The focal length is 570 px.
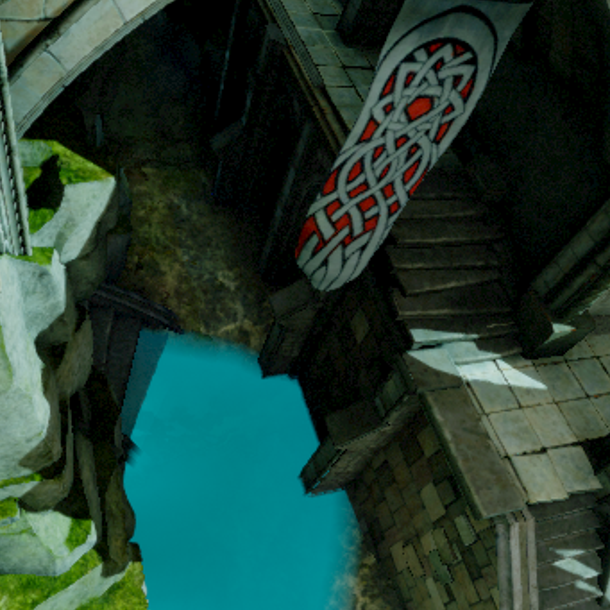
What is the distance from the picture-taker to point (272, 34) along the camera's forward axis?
14365 millimetres

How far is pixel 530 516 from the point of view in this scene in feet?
30.8

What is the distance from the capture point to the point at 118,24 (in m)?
5.29

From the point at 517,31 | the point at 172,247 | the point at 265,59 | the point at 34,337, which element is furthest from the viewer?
the point at 172,247

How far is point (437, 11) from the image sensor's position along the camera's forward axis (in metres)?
6.19

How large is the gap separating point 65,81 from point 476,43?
444cm

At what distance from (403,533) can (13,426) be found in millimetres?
8279

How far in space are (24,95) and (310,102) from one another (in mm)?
8531

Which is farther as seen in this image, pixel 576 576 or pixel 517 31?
pixel 517 31

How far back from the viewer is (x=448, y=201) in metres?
12.0

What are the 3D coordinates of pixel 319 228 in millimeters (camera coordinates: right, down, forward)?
(162, -1102, 8579)

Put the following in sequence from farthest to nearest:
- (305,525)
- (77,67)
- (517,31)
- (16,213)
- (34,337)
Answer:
(305,525), (517,31), (34,337), (16,213), (77,67)

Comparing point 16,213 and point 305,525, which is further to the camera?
point 305,525

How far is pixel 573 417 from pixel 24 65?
10.3 metres

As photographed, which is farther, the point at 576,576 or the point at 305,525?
the point at 305,525

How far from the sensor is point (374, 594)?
40.8ft

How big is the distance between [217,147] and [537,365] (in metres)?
10.2

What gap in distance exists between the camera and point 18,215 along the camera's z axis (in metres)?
6.15

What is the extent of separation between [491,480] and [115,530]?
20.4 ft

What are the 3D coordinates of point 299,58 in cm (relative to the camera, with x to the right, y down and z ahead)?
(-21, -574, 1389)

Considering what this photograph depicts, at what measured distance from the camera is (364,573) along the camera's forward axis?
12.8 m

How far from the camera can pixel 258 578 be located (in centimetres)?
1250

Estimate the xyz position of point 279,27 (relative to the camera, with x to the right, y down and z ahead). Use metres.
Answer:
(-0.71, -6.80, 14.62)
